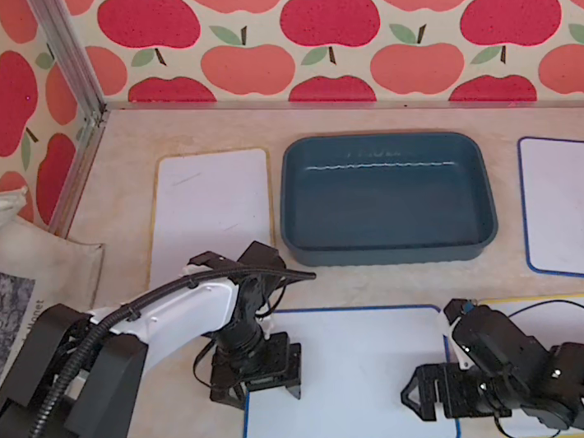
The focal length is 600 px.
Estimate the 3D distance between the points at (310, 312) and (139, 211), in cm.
36.8
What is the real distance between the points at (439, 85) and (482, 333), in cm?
68.3
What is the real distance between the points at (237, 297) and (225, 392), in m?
0.217
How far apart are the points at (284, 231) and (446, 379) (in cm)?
34.5
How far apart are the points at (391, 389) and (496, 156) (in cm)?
50.1
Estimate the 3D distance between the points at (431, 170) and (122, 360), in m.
0.759
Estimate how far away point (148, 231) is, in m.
1.042
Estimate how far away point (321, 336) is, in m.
0.914
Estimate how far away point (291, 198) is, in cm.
107.5
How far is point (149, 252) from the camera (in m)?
1.013
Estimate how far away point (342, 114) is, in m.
1.215
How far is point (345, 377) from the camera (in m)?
0.895
